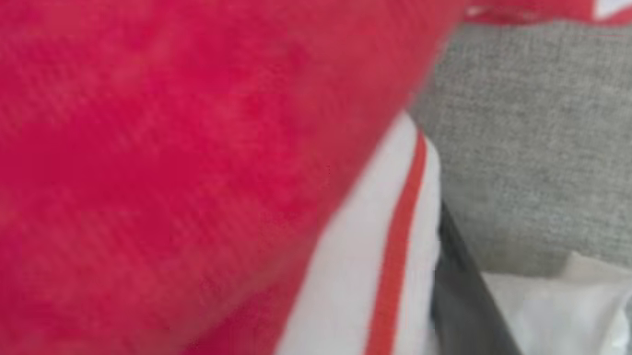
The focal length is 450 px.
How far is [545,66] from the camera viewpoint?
0.088 m

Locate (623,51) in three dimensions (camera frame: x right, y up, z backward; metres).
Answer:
(0.062, 0.026, -0.083)

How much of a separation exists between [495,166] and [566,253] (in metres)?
0.025

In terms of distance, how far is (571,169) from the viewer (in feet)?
0.293

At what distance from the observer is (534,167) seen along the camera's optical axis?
0.092 metres

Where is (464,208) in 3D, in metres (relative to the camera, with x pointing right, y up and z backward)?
(0.033, -0.007, -0.098)

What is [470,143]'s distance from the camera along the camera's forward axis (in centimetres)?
9.5

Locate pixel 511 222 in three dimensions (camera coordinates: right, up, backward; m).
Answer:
(0.043, -0.010, -0.095)

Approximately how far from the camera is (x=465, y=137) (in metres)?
0.095

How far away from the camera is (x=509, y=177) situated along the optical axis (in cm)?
9.3

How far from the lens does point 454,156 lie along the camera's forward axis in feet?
0.315

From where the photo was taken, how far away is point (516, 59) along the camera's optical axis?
0.089 metres

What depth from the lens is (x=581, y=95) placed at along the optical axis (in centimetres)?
8.7
